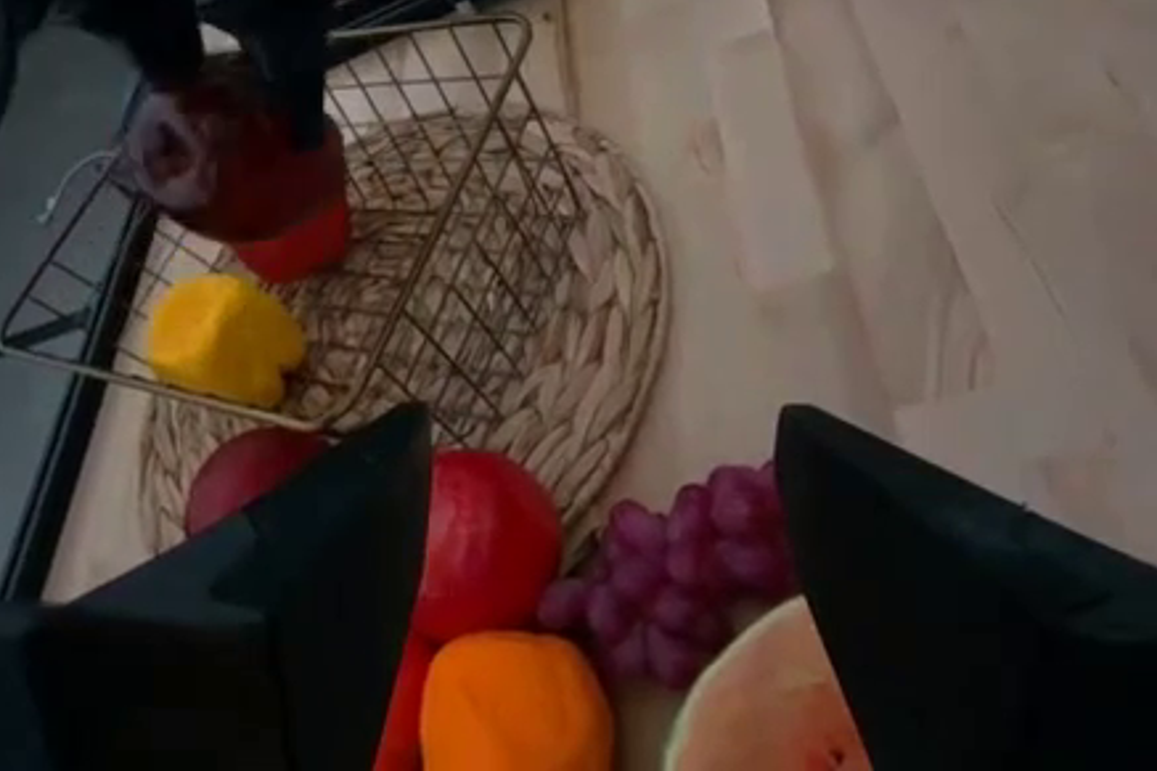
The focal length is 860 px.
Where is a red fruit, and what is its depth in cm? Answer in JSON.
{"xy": [496, 536], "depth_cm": 34.0}
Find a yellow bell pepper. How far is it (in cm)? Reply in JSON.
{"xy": [226, 337], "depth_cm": 47.7}
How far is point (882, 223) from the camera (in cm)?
42.0
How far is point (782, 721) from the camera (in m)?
0.282
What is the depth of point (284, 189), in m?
0.368
